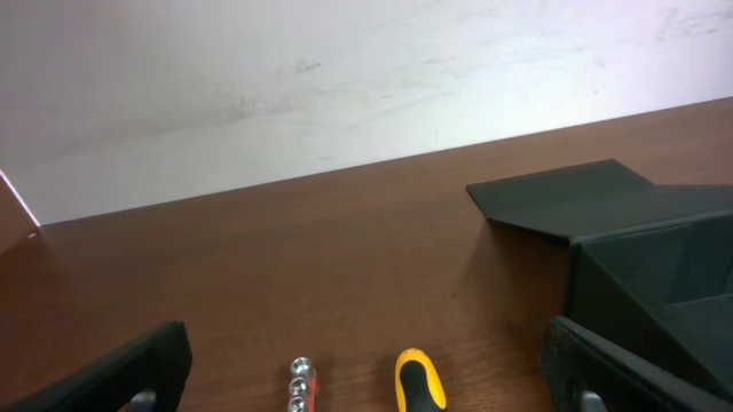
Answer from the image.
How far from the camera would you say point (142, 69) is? 53 cm
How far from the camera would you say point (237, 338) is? 33 cm
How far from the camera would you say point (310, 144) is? 61 cm
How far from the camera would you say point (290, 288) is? 38 cm
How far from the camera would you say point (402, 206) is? 49 cm
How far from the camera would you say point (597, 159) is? 52 cm
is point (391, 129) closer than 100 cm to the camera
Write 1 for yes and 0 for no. 1
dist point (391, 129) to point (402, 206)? 17 cm
